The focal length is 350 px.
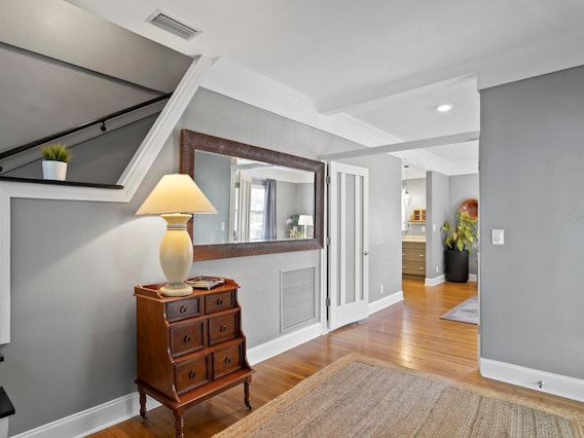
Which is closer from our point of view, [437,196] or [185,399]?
[185,399]

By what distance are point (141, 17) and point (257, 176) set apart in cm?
158

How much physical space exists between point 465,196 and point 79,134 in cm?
775

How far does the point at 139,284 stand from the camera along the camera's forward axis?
2445 mm

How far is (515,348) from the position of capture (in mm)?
2934

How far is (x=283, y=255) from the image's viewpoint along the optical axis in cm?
363

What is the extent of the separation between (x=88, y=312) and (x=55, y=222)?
601 mm

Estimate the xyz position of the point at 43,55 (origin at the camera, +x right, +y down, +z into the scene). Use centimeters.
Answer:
(-191, -126, 264)

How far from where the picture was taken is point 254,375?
118 inches

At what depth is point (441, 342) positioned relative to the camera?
3.92 m

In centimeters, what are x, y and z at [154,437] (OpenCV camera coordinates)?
(-84, 134, 213)

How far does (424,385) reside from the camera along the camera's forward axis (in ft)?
9.18

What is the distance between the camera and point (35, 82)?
102 inches

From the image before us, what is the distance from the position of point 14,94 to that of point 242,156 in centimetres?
173

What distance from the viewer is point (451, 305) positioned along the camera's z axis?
18.6ft

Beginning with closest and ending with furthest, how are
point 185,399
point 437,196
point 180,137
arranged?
point 185,399, point 180,137, point 437,196

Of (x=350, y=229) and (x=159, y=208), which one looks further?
(x=350, y=229)

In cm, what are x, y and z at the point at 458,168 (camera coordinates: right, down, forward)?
(373, -115, 812)

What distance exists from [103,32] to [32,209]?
1896mm

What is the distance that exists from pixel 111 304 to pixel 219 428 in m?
1.07

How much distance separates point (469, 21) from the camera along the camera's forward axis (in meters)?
2.37

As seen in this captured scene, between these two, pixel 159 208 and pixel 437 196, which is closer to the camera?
pixel 159 208

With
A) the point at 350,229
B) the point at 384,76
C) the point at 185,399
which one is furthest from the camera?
the point at 350,229
